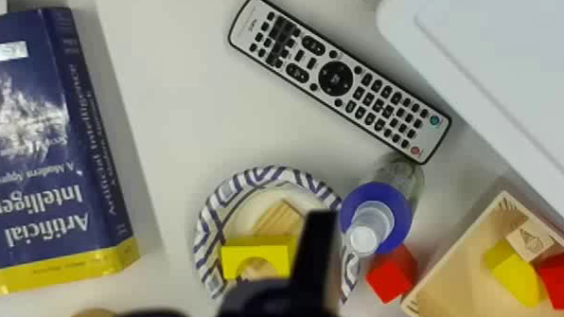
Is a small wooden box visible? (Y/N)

Y

